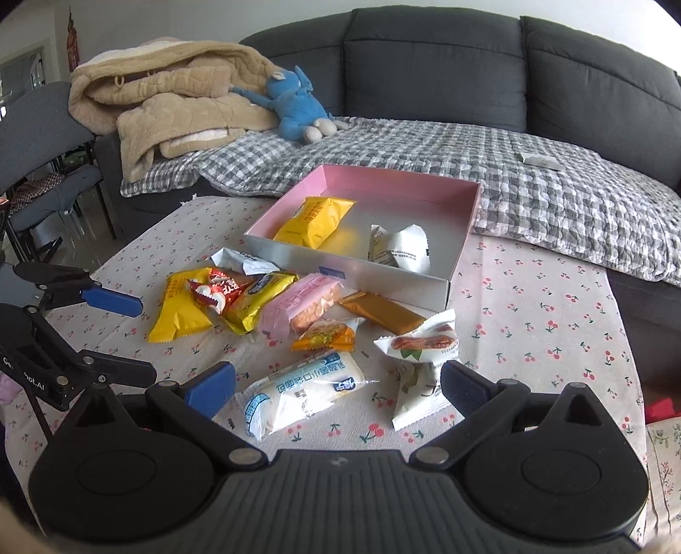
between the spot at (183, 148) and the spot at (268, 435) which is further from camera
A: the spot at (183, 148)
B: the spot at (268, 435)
A: the spot at (183, 148)
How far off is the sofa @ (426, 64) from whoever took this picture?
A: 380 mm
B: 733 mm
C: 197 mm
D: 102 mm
B: 733 mm
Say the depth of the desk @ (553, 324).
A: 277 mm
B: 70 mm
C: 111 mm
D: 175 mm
A: 277 mm
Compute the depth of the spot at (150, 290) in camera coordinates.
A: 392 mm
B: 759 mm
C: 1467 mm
A: 392 mm
